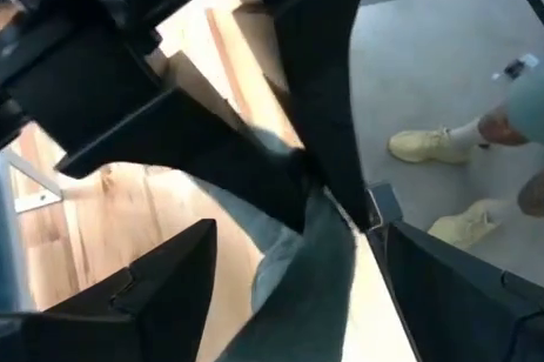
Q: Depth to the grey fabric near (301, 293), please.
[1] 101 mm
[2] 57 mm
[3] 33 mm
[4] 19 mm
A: 1
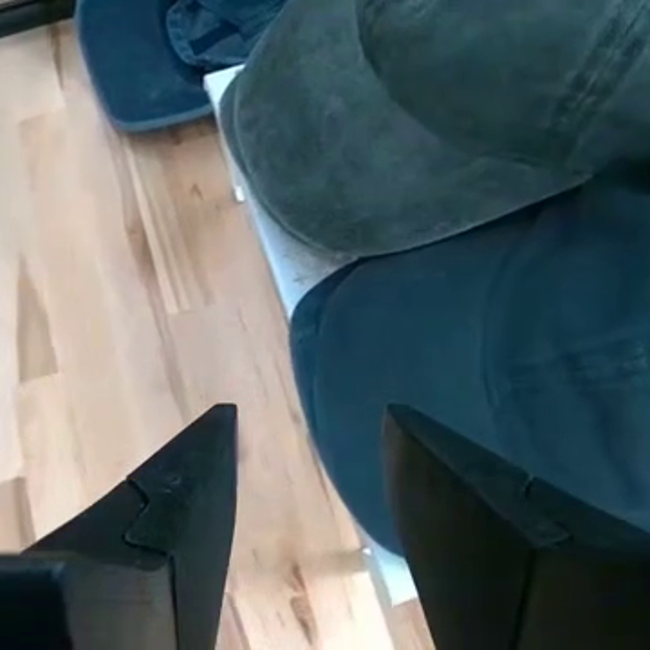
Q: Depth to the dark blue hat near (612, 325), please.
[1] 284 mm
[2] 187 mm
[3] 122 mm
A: 2
